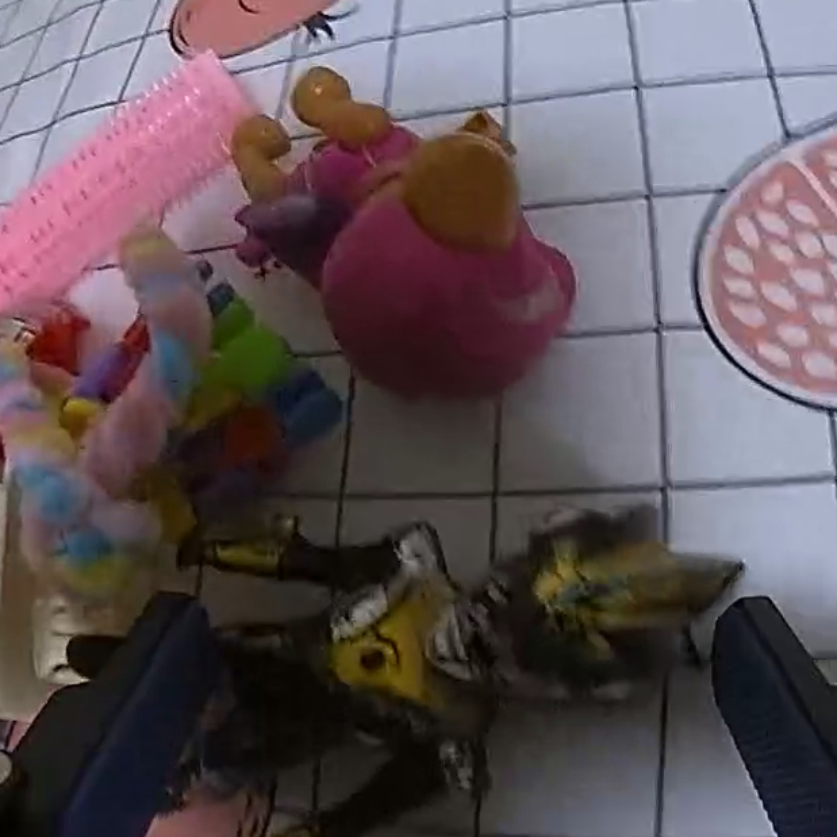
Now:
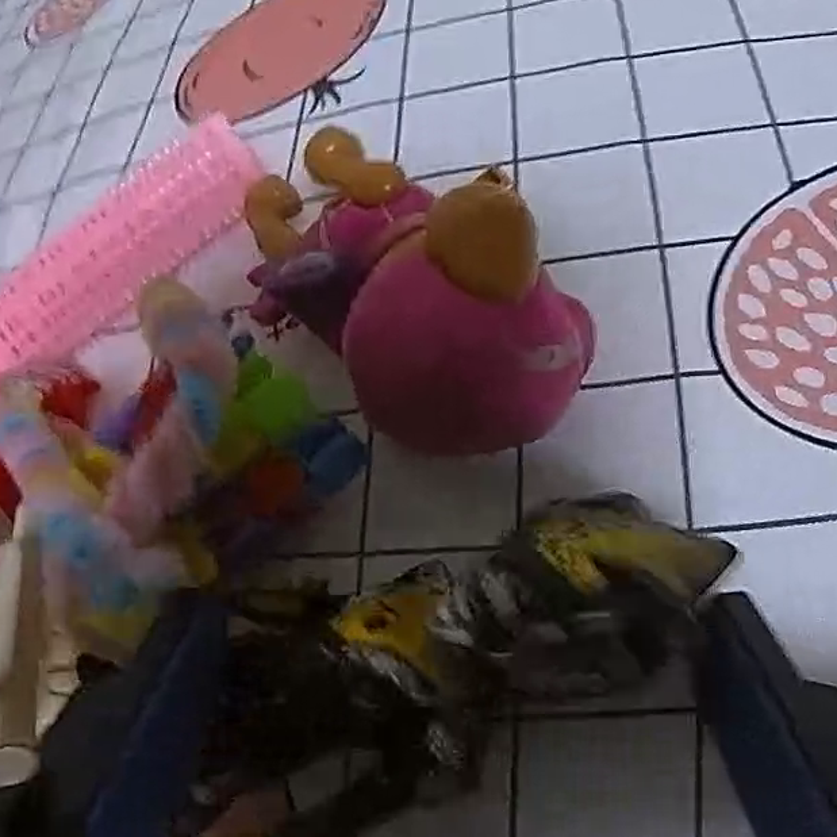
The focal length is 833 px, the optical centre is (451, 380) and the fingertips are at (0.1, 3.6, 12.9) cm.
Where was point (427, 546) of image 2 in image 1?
[408, 491]
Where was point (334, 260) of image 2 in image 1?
[317, 203]
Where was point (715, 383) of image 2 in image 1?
[698, 337]
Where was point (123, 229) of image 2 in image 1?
[113, 167]
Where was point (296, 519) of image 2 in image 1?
[274, 470]
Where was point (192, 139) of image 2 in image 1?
[182, 77]
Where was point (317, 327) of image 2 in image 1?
[300, 269]
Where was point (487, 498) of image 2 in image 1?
[466, 441]
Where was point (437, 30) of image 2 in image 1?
out of view
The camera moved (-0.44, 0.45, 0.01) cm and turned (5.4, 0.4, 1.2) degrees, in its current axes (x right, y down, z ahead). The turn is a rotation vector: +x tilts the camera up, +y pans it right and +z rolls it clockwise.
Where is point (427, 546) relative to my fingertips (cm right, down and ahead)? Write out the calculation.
In image 1: (408, 491)
Lens distortion: small
Corrected for the turn = (408, 491) rotated by (-5.4, -0.4, -1.2) degrees = (405, 573)
Parallax in y = 573 - 546 = 27 px
Pixels from centre = 573 - 380 = 193 px
Depth = (focal length · move down - pixels from centre · move ahead) / parallax = (833 · 0.45 - 193 · 0.01) / 27 = (374.85 - 1.93) / 27 = 372.92 / 27 = 13.8 cm
Right of the camera = (x - centre x) · depth / focal length = (427 - 451) · 13.8 / 833 = -0.4 cm
Down from the camera = (y - centre y) · depth / focal length = (546 - 380) · 13.8 / 833 = 2.8 cm
From the fingertips = (right, down, depth) - fingertips = (-0.4, 2.8, 13.8) - (0.1, 3.6, 12.9) = (-0.5, -0.8, 0.9) cm
Between the fingers? maybe
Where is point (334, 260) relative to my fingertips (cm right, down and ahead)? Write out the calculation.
In image 1: (317, 203)
Lens distortion: small
Corrected for the turn = (317, 203) rotated by (-5.4, -0.4, -1.2) degrees = (310, 286)
Parallax in y = 286 - 260 = 26 px
Pixels from centre = 286 - 380 = -94 px
Depth = (focal length · move down - pixels from centre · move ahead) / parallax = (833 · 0.45 - (-94) · 0.01) / 26 = (374.85 - (-0.94)) / 26 = 375.79 / 26 = 14.5 cm
Right of the camera = (x - centre x) · depth / focal length = (334 - 451) · 14.5 / 833 = -2.0 cm
Down from the camera = (y - centre y) · depth / focal length = (260 - 380) · 14.5 / 833 = -2.1 cm
From the fingertips = (right, down, depth) - fingertips = (-2.0, -2.1, 14.5) - (0.1, 3.6, 12.9) = (-2.1, -5.7, 1.6) cm
Between the fingers? no
